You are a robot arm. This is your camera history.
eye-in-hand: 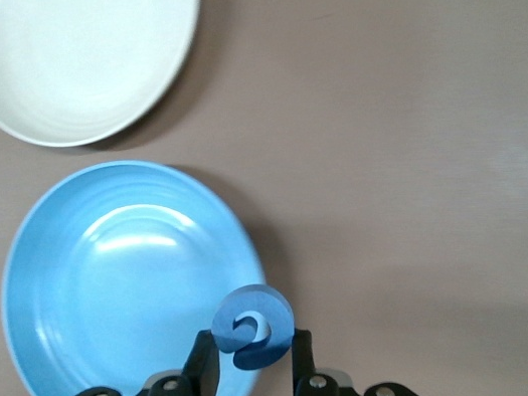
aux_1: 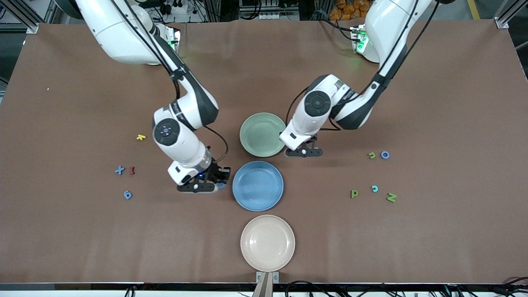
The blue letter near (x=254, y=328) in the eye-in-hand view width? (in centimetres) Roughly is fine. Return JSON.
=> {"result_cm": 3}
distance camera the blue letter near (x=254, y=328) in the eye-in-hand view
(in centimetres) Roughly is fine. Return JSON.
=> {"result_cm": 15}
